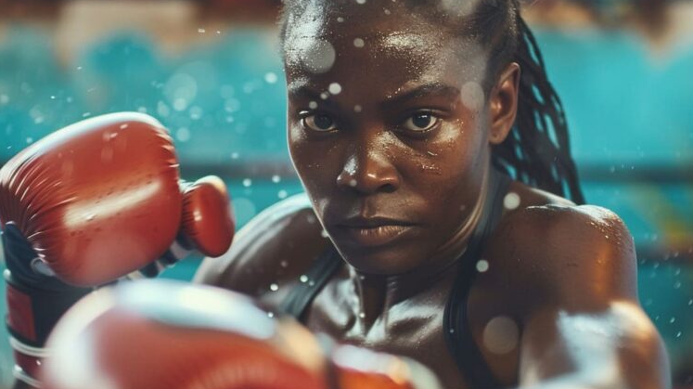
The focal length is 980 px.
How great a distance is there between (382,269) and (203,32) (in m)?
2.21

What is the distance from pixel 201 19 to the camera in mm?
2962

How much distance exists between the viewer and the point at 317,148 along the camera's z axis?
0.89 metres

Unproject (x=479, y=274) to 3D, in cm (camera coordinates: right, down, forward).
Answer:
(12, 7, 90)

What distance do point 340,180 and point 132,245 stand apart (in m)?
0.22

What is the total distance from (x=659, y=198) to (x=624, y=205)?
139mm

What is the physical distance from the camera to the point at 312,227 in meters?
1.22

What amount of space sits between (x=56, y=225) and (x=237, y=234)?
1.32 ft

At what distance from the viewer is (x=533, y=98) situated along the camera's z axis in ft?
3.87

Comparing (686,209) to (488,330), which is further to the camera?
(686,209)

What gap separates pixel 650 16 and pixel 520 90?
2.05m

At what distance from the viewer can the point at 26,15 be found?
2.89m

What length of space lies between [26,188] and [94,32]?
81.4 inches

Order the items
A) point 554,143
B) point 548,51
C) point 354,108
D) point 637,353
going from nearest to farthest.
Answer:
1. point 637,353
2. point 354,108
3. point 554,143
4. point 548,51

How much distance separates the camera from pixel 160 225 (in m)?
0.94

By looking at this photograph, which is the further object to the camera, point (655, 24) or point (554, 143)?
point (655, 24)

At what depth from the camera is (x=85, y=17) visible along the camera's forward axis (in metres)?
2.89

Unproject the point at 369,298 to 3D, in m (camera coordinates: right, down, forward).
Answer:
(0.02, 0.11, 1.05)

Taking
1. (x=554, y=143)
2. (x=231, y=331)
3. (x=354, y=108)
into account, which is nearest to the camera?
(x=231, y=331)

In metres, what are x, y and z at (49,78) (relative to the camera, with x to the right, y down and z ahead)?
(-0.89, -0.35, 2.94)

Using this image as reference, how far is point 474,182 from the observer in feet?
2.98

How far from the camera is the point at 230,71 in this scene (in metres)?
3.03

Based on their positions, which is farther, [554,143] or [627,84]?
[627,84]
